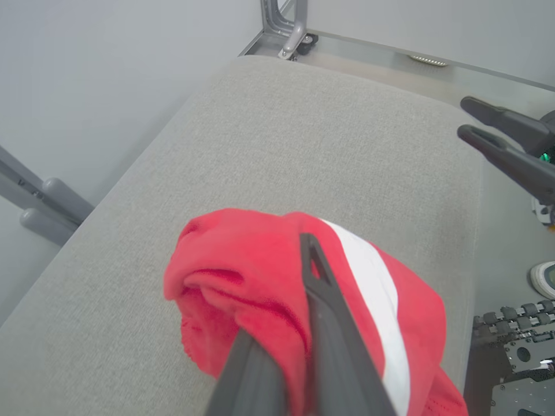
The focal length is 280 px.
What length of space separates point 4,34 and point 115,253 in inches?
15.89

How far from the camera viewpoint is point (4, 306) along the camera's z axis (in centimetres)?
55.8

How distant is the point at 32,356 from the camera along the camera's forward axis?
0.31 meters

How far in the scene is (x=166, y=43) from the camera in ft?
2.42

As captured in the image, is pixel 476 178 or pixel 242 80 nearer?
pixel 476 178

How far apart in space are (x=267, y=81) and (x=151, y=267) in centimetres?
35.3

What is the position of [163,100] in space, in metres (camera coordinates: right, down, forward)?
(-0.303, -0.287, 0.798)

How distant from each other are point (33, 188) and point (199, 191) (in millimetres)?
407

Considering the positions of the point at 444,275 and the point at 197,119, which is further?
the point at 197,119

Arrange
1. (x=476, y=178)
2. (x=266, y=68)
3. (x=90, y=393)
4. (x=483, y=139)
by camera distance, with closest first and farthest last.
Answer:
(x=483, y=139), (x=90, y=393), (x=476, y=178), (x=266, y=68)

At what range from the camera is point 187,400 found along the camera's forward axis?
0.864 feet

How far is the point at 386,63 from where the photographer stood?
1.01 m

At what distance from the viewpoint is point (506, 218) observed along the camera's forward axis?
0.71 m

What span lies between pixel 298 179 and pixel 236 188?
0.08m

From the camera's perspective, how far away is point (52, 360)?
0.985 feet

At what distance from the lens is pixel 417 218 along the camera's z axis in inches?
13.43

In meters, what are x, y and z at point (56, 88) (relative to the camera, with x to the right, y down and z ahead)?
(-0.405, -0.219, 0.549)

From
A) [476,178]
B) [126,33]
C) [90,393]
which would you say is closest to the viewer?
[90,393]

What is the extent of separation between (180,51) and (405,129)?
0.66 meters

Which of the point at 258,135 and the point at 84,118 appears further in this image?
the point at 84,118

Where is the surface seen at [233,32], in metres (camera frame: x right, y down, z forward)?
(-0.142, -0.578, 0.965)

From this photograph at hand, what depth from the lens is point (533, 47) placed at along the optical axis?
0.69 m

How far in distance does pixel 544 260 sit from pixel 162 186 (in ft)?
2.92
